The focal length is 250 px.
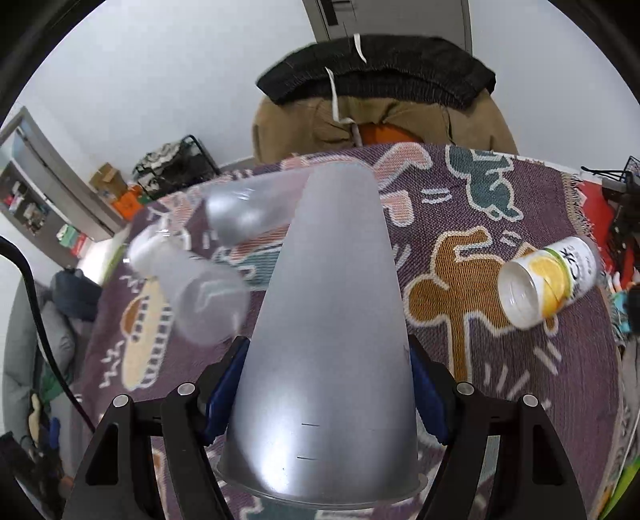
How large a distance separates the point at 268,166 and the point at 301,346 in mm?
310

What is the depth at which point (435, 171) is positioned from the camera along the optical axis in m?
0.28

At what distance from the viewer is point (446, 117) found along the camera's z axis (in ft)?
1.08

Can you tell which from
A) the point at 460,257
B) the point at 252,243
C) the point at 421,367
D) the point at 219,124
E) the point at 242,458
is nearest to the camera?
the point at 242,458

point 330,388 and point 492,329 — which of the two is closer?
point 330,388

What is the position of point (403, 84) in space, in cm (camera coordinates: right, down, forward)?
(15.1, -36.1, 34.4)

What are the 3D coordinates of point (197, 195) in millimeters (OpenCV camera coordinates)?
(-216, -136, 364)

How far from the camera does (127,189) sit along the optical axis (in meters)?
1.75

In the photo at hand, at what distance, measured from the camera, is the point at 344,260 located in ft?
0.40

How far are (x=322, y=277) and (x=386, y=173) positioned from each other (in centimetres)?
23.9

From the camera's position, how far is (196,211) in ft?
1.20

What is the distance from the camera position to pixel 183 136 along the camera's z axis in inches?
56.46

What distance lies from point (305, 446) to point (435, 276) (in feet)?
0.69

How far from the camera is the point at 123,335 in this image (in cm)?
30.1

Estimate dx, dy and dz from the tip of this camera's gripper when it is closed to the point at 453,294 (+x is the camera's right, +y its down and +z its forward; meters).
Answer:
(0.125, -0.018, 0.087)

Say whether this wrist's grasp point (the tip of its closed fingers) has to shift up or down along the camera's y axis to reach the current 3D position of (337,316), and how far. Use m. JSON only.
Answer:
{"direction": "up", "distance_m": 0.020}

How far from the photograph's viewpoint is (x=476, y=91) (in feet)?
0.87

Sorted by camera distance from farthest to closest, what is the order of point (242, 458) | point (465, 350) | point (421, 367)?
point (465, 350) → point (421, 367) → point (242, 458)

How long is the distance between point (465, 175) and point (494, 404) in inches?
11.72

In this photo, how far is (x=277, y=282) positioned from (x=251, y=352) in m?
0.04

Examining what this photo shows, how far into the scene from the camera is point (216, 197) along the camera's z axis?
0.25 metres

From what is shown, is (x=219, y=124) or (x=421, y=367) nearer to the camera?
(x=421, y=367)

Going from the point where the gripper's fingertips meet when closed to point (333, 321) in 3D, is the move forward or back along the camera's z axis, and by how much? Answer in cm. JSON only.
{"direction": "back", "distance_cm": 3.1}

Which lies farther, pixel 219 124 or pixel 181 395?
pixel 219 124

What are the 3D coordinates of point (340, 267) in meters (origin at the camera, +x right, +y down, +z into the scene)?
(0.008, -0.004, 0.118)

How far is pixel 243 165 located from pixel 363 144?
1.54 m

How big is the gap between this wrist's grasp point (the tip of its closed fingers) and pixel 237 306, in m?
0.15
